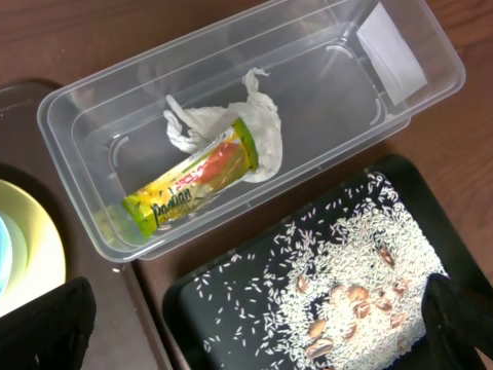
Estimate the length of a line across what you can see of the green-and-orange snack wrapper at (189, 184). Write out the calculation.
Physical size ≈ 13.1 cm
Edges: (135, 222), (252, 140)
Apparent size = √((252 - 135)² + (222 - 140)²) = 143 px
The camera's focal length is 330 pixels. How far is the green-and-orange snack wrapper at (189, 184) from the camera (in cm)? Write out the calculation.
Distance = focal length × physical size / apparent size = 330 × 13.1 / 143 = 30.2 cm
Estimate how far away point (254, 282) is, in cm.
32.6
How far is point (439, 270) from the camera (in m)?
0.345
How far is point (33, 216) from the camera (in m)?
0.296
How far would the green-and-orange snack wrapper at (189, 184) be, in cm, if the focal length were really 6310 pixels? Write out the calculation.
Distance = focal length × physical size / apparent size = 6310 × 13.1 / 143 = 578.0 cm
